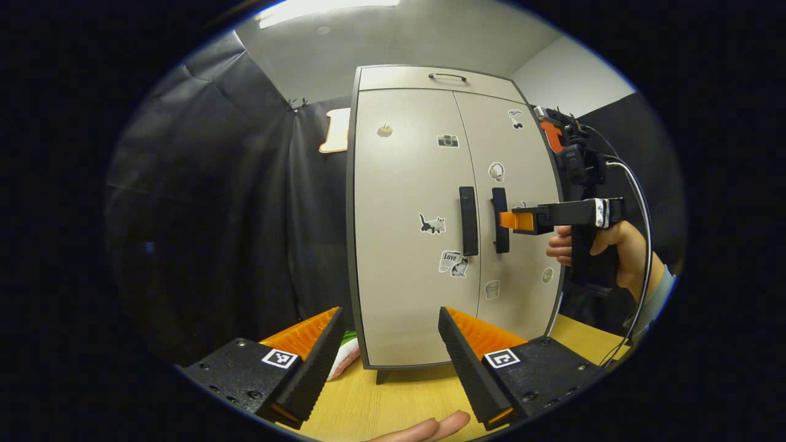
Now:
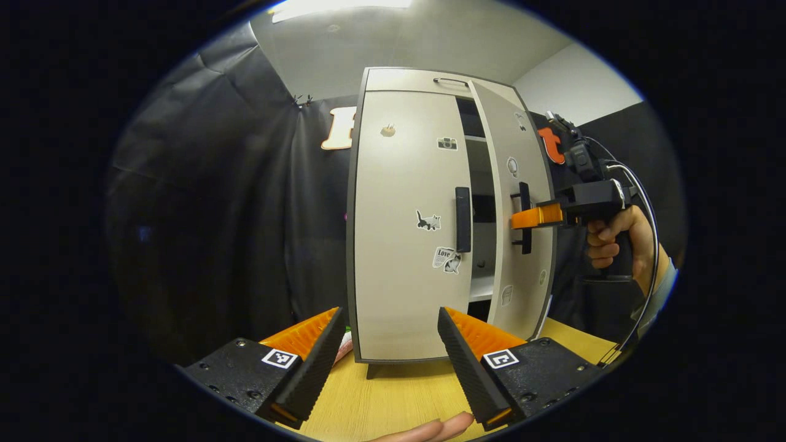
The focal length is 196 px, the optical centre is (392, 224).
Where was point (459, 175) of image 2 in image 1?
[462, 173]
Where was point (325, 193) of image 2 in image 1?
[326, 197]
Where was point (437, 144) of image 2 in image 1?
[437, 142]
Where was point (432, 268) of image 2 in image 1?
[439, 273]
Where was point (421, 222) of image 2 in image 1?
[425, 226]
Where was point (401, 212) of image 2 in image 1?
[403, 213]
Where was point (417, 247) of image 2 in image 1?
[421, 249]
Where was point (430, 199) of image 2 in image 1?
[433, 200]
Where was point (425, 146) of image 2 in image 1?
[425, 144]
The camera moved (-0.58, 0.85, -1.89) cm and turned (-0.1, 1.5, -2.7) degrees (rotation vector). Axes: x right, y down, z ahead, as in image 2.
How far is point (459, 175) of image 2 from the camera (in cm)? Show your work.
Same point in image 1: (462, 173)
Lens distortion: too large to triangulate
Estimated depth ≈ 40.7 cm
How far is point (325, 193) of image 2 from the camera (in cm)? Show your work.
Same point in image 1: (326, 197)
Lens distortion: small
With the camera's turn undone = (326, 197) rotated by (0.1, -1.5, 2.7) degrees = (322, 193)
Shift in x = 322 − 325 = -3 px, too small to triangulate
Estimated depth ≈ 85.3 cm
